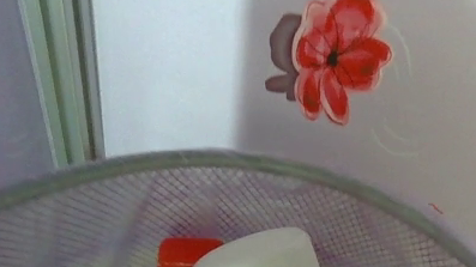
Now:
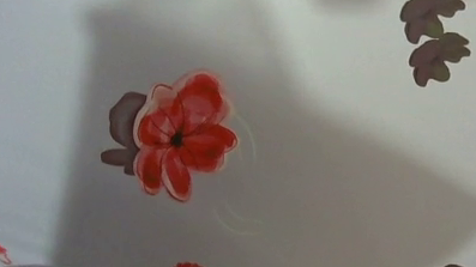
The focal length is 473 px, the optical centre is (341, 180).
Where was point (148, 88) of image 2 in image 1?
[302, 6]
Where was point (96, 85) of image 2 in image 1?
[256, 11]
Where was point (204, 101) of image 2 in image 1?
[356, 13]
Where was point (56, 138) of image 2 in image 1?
[227, 70]
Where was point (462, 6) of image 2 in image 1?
out of view
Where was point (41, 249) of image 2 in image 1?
hidden
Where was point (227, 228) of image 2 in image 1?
[385, 149]
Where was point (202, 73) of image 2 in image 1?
out of view
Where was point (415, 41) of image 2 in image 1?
out of view
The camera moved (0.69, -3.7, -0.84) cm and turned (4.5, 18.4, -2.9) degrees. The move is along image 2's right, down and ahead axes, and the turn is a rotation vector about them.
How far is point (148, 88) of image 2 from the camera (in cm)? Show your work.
In image 1: (302, 6)
Lens distortion: small
Without the rotation = (302, 6) rotated by (-4.5, -18.4, 2.9) degrees = (151, 30)
Disparity in y = 30 - 88 = -58 px
Pixels from centre = 30 - 180 = -150 px
Depth = (focal length * move down - pixels from centre * move ahead) / disparity = (473 * (-3.7) - (-150) * (-0.84)) / (-58) = (-1750.1 - 126) / (-58) = -1876.1 / (-58) = 32.3 cm
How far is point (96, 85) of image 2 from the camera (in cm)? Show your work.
In image 1: (256, 11)
Lens distortion: small
Without the rotation = (256, 11) rotated by (-4.5, -18.4, 2.9) degrees = (97, 27)
Disparity in y = 27 - 85 = -58 px
Pixels from centre = 27 - 180 = -153 px
Depth = (focal length * move down - pixels from centre * move ahead) / disparity = (473 * (-3.7) - (-153) * (-0.84)) / (-58) = (-1750.1 - 128.52) / (-58) = -1878.62 / (-58) = 32.4 cm
